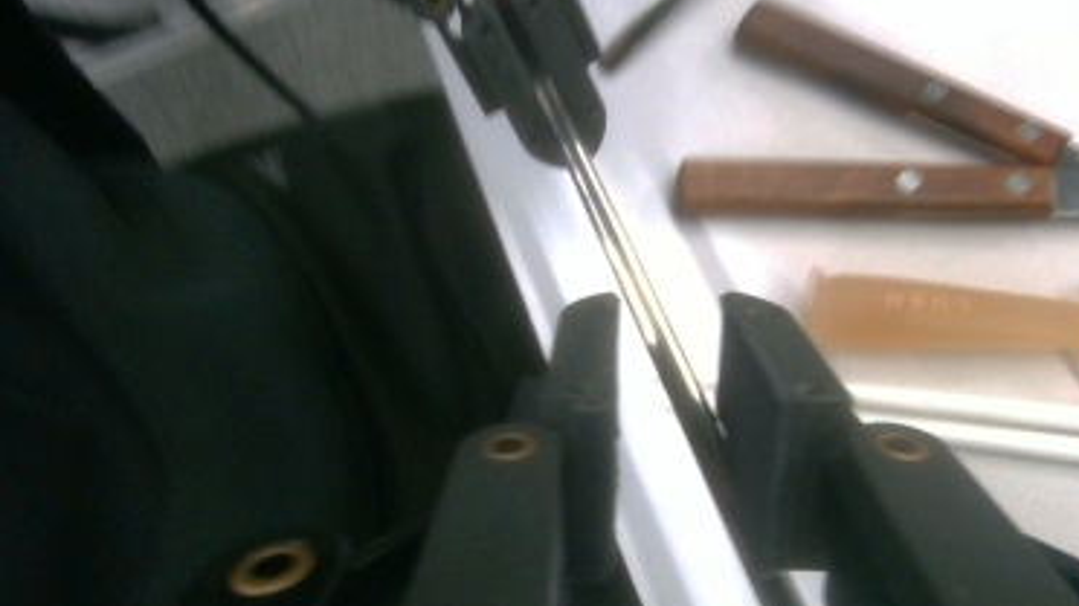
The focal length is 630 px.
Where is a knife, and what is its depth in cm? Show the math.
Location: (732, 187)
Edge pixels: (952, 215), (953, 165)
Size in the image = √((953 - 952)² + (215 - 165)²) = 50 px
Physical size ≈ 1.3 cm
Distance from the camera = focal length × physical size / size in the image = 630 × 1.3 / 50 = 16.4 cm
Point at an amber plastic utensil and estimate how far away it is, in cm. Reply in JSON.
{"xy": [874, 314], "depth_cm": 15.1}
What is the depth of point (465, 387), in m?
0.245
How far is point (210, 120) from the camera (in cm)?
101.6
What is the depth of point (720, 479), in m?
0.108
